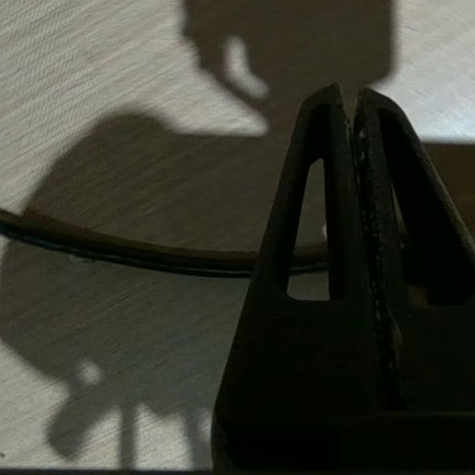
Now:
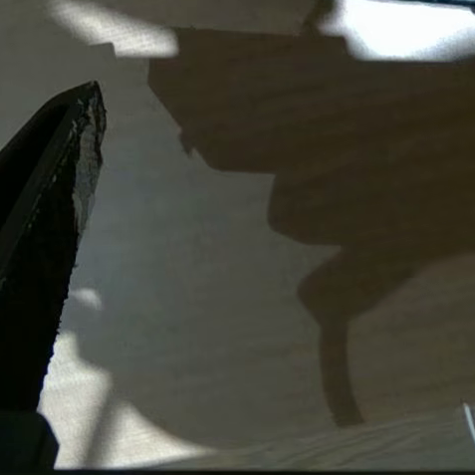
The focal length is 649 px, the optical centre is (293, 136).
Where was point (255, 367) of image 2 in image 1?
out of view
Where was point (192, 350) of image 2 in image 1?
out of view
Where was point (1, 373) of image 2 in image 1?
on the gripper
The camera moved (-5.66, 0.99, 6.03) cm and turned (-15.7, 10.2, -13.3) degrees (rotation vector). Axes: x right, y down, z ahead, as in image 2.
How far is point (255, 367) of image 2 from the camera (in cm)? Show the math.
Same point in image 1: out of view, so can't triangulate
Depth by eye ≈ 16.2 cm
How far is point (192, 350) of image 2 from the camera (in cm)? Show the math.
Same point in image 1: out of view, so can't triangulate
Depth by eye ≈ 16.2 cm
